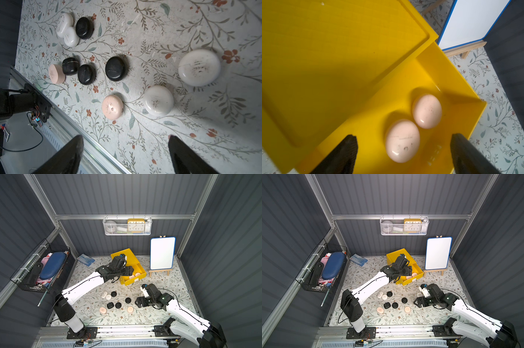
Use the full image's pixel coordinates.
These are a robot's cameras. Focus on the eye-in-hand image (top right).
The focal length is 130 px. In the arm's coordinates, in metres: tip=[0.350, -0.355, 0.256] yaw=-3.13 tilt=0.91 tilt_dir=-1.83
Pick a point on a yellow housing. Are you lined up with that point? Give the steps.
Yellow housing: at (320, 35)
Going straight down, the gripper lands at: (383, 134)
Error right in the image ≈ -0.075 m
Error up in the image ≈ 0.082 m
Image right, in the arm's axes = (cos(yaw), sin(yaw)) = (cos(-3.13), sin(-3.13)) = (-1.000, -0.012)
Image up, in the arm's axes = (-sin(yaw), cos(yaw)) = (0.012, -1.000)
Move = error right × image right + error up × image up = -0.075 × (-1.000, -0.012) + 0.082 × (0.012, -1.000) = (0.076, -0.081) m
Target = tip + move = (0.350, -0.355) + (0.076, -0.081) = (0.426, -0.436) m
Length of the move = √(0.076² + (-0.081)²) = 0.111 m
Lined up (within 0.02 m)? 0.111 ≥ 0.02, so no
